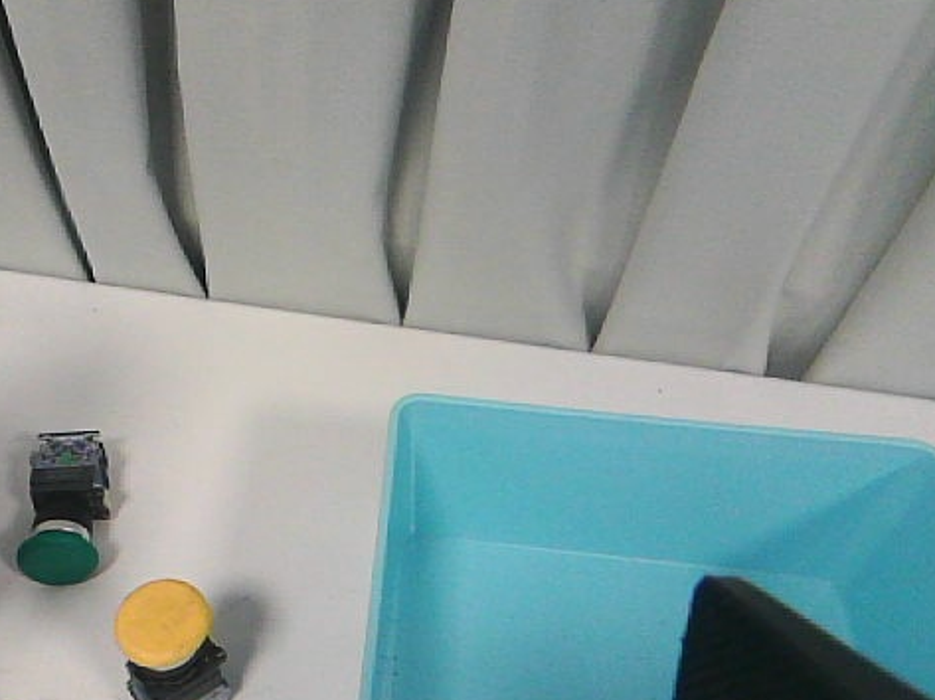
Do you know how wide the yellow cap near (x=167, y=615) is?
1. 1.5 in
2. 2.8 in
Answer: 1. 1.5 in
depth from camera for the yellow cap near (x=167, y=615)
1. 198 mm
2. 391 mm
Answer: 2. 391 mm
